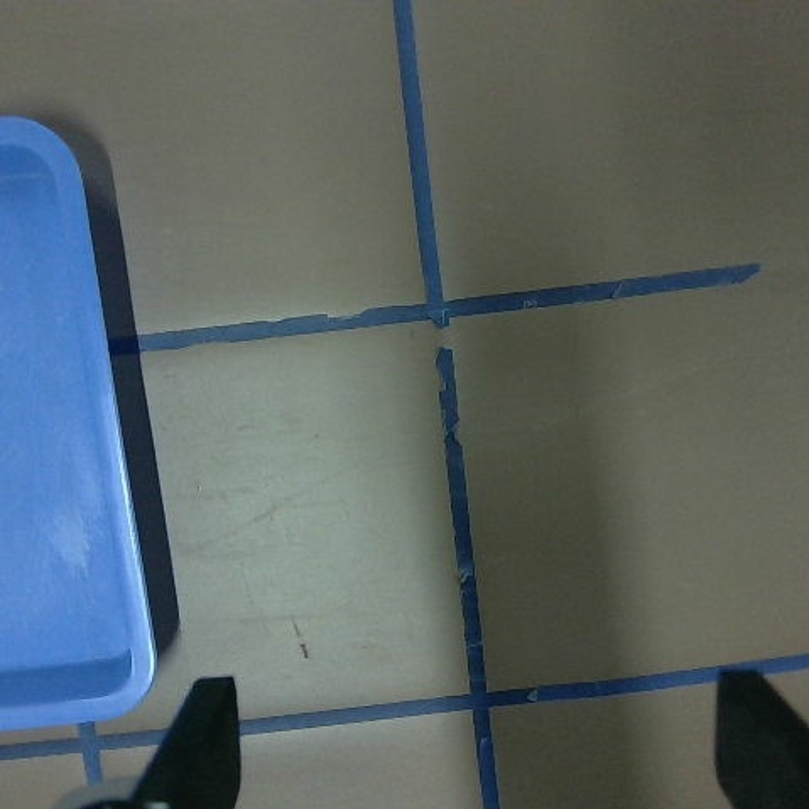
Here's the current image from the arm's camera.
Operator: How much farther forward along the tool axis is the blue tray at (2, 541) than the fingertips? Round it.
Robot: The blue tray at (2, 541) is 29 centimetres ahead.
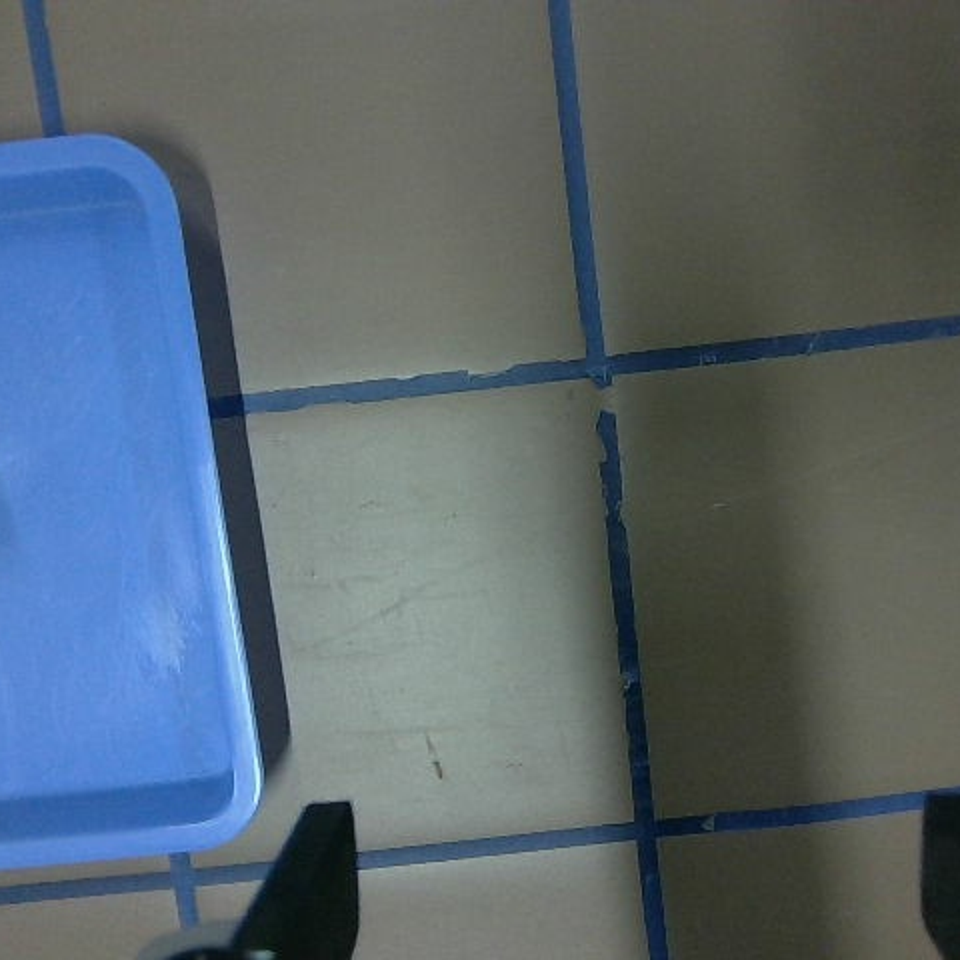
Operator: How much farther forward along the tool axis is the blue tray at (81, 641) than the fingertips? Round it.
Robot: The blue tray at (81, 641) is 29 centimetres ahead.
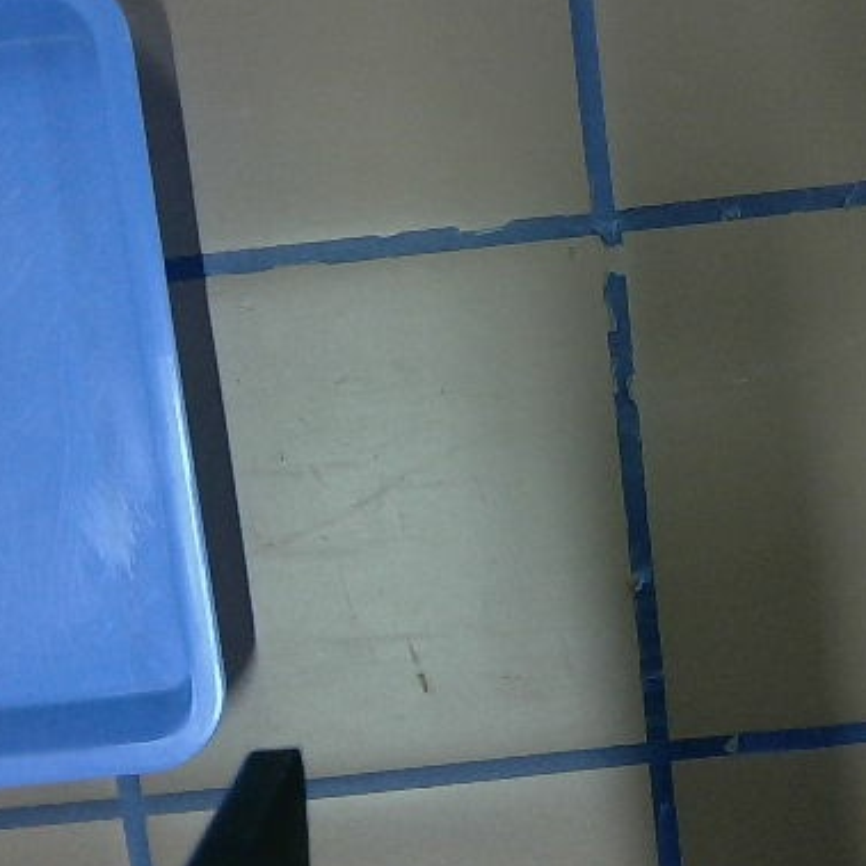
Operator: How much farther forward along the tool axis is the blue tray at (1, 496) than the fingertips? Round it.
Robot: The blue tray at (1, 496) is 30 centimetres ahead.
